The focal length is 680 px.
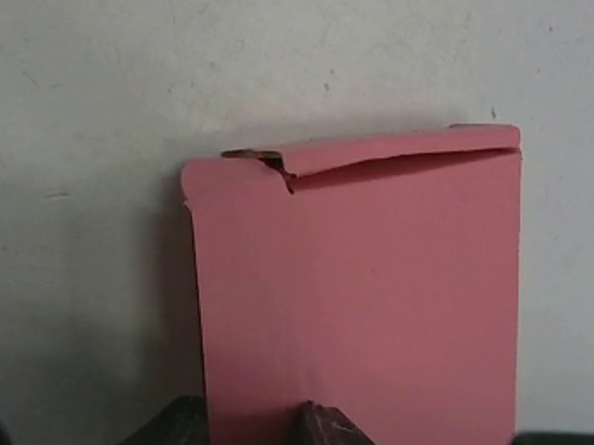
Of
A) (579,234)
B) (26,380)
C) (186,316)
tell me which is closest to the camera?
(26,380)

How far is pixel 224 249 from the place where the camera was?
0.412 feet

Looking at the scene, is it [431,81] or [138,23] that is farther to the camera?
[431,81]

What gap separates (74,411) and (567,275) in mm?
178

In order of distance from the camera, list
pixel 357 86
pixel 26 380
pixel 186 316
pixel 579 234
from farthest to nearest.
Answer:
pixel 579 234 → pixel 357 86 → pixel 186 316 → pixel 26 380

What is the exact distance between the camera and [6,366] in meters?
0.132

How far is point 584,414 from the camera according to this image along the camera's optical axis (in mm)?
268

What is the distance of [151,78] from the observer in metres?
0.141

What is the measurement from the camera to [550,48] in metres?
0.226

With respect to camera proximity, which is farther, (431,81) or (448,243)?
(431,81)

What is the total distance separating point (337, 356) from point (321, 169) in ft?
0.129

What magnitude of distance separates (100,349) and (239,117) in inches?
2.34

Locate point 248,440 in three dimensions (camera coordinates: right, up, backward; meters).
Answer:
(-0.009, -0.040, -0.131)

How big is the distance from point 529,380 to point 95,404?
0.513 ft

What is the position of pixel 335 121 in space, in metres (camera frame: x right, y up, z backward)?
(0.010, 0.026, -0.173)

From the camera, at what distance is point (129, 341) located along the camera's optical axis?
148mm

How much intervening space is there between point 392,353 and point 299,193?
0.148 ft

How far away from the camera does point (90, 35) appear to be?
0.131 meters

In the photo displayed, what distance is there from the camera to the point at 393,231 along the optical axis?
152 millimetres

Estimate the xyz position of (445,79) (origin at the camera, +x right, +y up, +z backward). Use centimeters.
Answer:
(4.3, 4.2, -19.6)

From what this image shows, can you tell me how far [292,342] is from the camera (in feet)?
0.450

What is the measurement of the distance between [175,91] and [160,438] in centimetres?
7.3

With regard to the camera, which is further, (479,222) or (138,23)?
(479,222)
